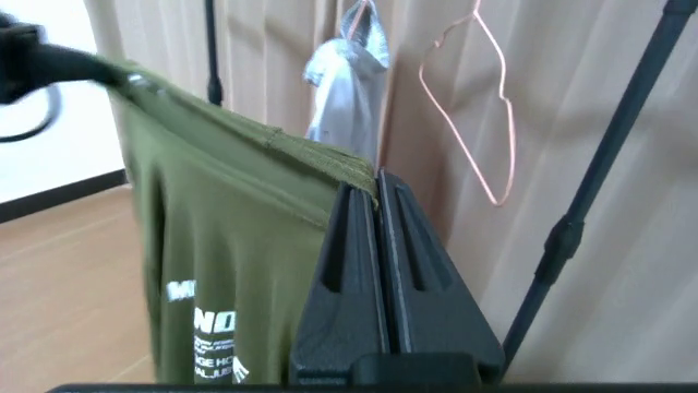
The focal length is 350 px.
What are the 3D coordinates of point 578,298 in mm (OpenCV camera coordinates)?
(458, 203, 711)

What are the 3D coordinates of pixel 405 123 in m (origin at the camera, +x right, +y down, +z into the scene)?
(0.118, -0.157, 0.764)

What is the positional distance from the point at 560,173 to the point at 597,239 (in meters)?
0.146

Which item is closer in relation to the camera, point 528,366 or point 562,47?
point 562,47

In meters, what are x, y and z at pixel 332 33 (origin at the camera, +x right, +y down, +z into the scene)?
(-0.040, -0.358, 0.775)

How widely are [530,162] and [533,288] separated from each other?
26.4 cm

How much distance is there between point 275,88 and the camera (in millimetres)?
865

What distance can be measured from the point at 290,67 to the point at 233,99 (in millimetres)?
295

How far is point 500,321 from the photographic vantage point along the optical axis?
0.816 metres

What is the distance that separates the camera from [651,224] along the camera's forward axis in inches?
23.46

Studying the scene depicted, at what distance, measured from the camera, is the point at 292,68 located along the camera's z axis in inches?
32.12

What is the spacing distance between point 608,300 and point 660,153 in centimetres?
30.2

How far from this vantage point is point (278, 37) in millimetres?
792

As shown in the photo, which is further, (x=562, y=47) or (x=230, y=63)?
(x=230, y=63)

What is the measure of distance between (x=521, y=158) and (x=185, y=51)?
935mm

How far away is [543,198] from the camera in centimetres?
65.6

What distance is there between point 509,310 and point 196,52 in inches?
41.13

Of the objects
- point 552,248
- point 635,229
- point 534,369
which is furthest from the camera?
point 534,369

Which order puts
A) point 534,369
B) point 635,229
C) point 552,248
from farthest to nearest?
point 534,369 → point 635,229 → point 552,248

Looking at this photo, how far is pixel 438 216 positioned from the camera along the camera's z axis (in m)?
0.805

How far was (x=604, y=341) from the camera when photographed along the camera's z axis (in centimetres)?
72.0

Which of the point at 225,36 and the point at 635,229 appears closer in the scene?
the point at 635,229

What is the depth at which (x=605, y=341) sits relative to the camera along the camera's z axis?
0.719 m
